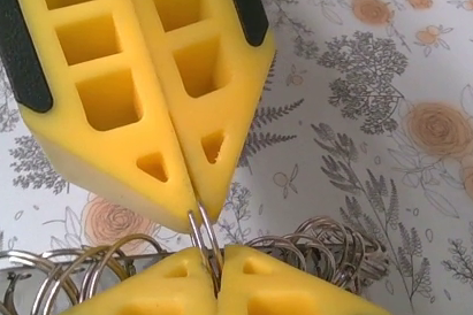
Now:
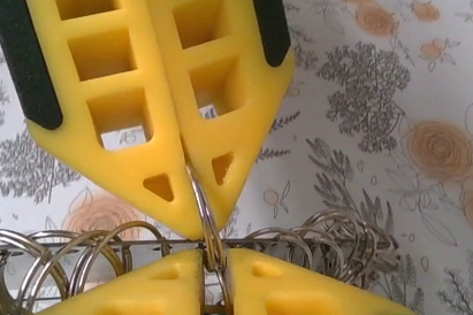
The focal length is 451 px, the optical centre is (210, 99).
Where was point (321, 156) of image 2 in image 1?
[326, 140]
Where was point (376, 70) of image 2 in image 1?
[375, 57]
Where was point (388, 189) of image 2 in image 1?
[391, 167]
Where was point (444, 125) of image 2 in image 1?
[442, 106]
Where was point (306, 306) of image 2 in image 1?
on the gripper
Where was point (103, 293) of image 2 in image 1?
on the gripper
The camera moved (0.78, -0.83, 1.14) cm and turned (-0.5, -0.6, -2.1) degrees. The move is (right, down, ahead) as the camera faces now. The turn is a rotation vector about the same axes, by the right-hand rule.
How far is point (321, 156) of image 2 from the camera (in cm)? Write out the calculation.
In image 1: (326, 140)
Lens distortion: small
With the camera's turn undone = (326, 140) rotated by (0.5, 0.6, 2.1) degrees = (329, 140)
Disparity in y = 140 - 156 = -16 px
Pixels from centre = 140 - 99 = 41 px
Depth = (focal length × move down - pixels from centre × move ahead) / disparity = (451 × (-0.83) - 41 × 1.14) / (-16) = (-374.33 - 46.74) / (-16) = -421.07 / (-16) = 26.3 cm
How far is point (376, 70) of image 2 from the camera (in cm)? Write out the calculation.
In image 1: (375, 57)
Lens distortion: small
With the camera's turn undone = (375, 57) rotated by (0.5, 0.6, 2.1) degrees = (382, 59)
Disparity in y = 59 - 70 = -11 px
Pixels from centre = 59 - 99 = -40 px
Depth = (focal length × move down - pixels from centre × move ahead) / disparity = (451 × (-0.83) - (-40) × 1.14) / (-11) = (-374.33 - (-45.6)) / (-11) = -328.73 / (-11) = 29.9 cm
